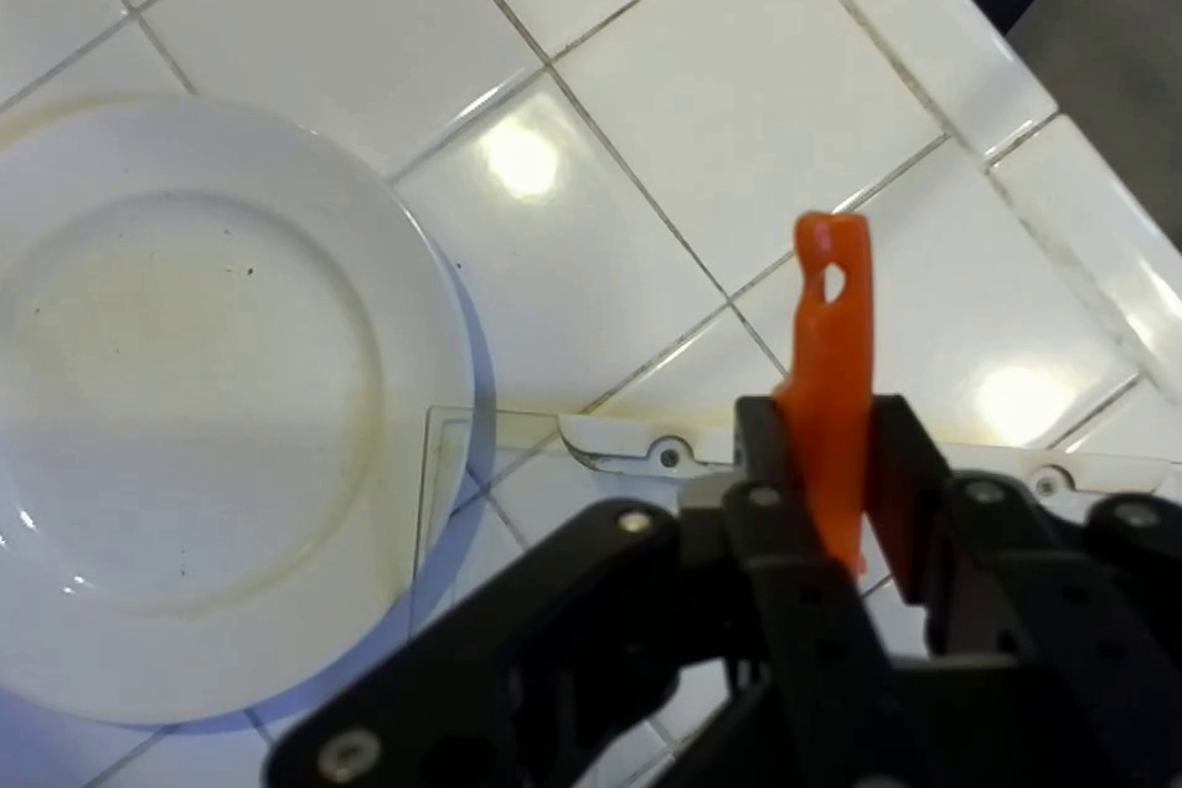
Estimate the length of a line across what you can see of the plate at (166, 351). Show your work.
Real span ≈ 21.1 cm
Opposite edges: (167, 99), (167, 721)
Span in pixels = 721 - 99 = 622 px
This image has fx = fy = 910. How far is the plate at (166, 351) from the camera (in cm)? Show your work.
Depth = focal length * real span / span in pixels = 910 * 21.1 / 622 = 30.9 cm
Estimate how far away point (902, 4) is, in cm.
34.1
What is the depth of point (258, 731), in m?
0.32
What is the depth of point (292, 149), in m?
0.32
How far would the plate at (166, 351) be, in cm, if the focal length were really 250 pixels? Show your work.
Depth = focal length * real span / span in pixels = 250 * 21.1 / 622 = 8.5 cm
